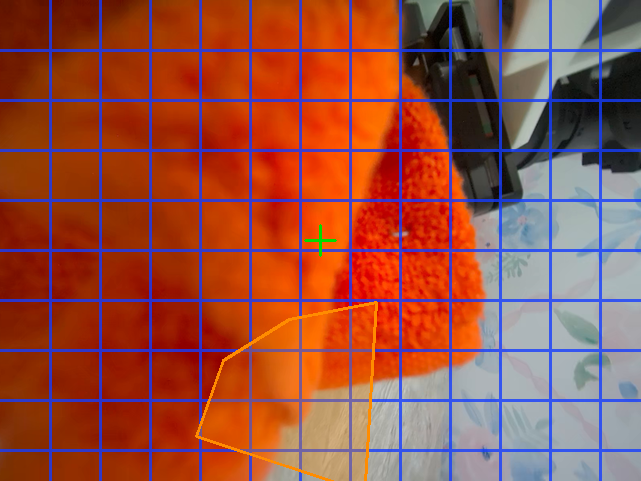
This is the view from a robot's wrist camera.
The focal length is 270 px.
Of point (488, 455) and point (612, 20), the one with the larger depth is point (488, 455).
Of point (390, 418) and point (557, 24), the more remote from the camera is point (390, 418).
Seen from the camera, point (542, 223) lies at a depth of 639 mm.
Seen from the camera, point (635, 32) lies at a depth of 56 mm.
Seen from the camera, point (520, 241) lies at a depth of 668 mm.
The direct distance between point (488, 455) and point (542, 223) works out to 561 mm.
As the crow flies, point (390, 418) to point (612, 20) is 566 mm.
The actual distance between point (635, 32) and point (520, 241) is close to 763 mm.
